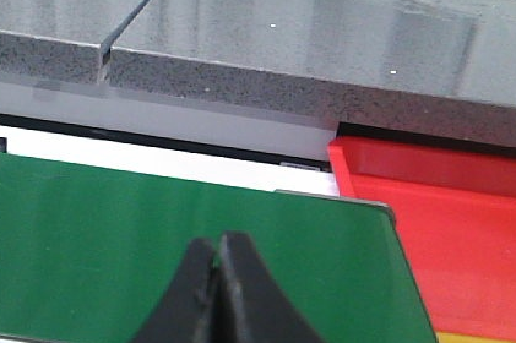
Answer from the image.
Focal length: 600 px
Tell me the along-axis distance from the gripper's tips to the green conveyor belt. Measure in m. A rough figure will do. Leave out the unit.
0.17
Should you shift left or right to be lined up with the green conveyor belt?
left
